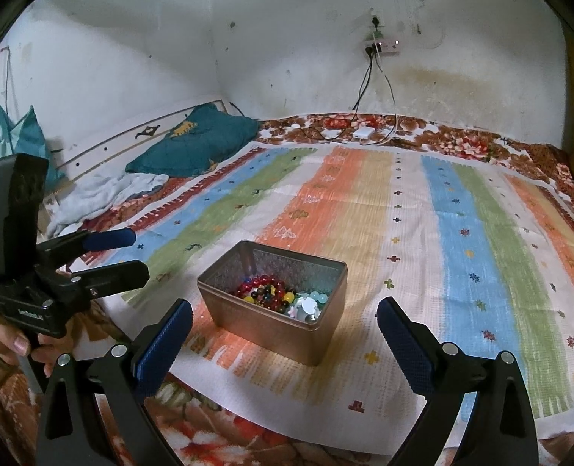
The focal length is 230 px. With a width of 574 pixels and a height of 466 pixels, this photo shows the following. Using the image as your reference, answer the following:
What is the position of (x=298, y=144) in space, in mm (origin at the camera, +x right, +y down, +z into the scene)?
(49, -364, 914)

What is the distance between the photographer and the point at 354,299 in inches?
10.74

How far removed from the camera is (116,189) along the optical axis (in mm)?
650

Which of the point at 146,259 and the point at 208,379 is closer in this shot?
the point at 208,379

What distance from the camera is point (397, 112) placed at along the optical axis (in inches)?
36.95

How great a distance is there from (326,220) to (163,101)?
1079 mm

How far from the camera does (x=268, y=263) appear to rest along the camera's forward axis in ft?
0.97

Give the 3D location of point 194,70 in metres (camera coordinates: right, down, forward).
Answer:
(-0.539, -0.953, 1.036)

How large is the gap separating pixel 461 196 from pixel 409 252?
28.9 centimetres

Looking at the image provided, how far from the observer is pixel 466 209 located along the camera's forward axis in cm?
39.8

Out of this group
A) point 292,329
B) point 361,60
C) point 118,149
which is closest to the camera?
point 292,329

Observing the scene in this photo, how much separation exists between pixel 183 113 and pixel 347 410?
4.373 ft

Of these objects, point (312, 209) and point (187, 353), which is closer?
point (187, 353)

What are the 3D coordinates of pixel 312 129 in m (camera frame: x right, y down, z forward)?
(0.122, -0.501, 1.040)

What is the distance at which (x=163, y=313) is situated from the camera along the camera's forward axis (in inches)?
10.87

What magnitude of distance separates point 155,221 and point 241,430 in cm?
51.8

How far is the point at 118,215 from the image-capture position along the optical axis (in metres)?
0.55

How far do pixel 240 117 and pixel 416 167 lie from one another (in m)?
0.89

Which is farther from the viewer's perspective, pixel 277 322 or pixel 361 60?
pixel 361 60

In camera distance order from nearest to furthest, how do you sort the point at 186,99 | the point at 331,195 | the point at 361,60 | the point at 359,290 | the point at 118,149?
the point at 359,290, the point at 331,195, the point at 118,149, the point at 361,60, the point at 186,99

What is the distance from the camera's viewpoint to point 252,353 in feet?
0.74

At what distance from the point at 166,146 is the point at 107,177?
0.929 feet

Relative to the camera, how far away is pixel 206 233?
44.3 cm
